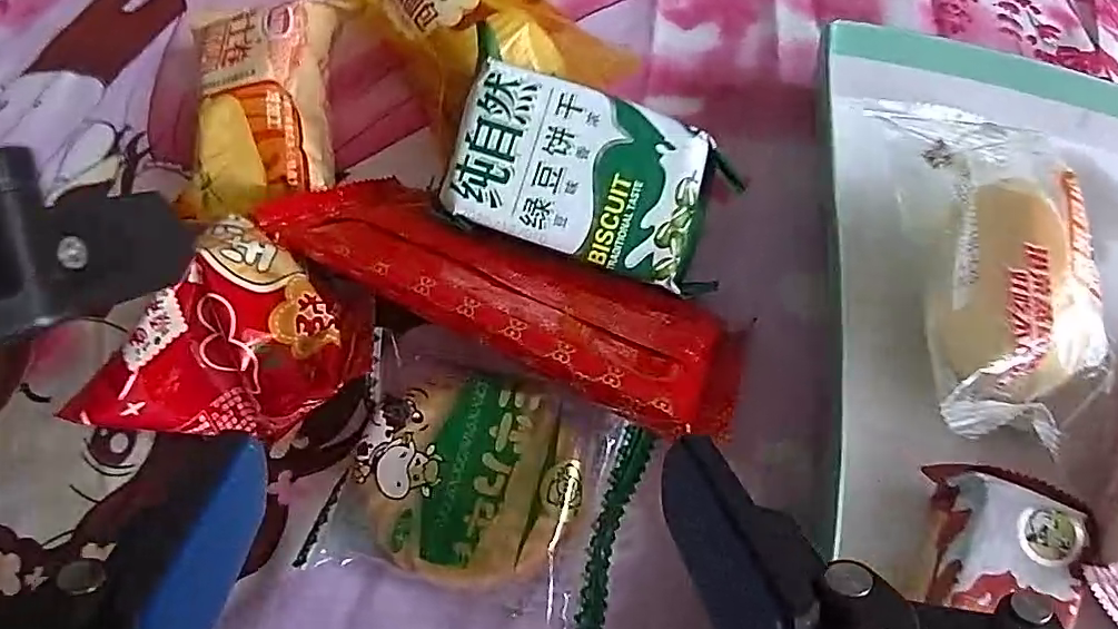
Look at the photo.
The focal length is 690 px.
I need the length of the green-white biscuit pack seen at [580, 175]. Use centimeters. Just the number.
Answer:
6.6
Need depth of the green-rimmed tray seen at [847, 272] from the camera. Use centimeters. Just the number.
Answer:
14.6
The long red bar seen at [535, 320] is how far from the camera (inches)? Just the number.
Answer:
5.8
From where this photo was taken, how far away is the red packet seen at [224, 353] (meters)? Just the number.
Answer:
0.147
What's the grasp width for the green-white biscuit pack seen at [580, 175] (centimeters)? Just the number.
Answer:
4.1
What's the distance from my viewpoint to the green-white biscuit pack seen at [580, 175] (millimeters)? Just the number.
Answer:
165
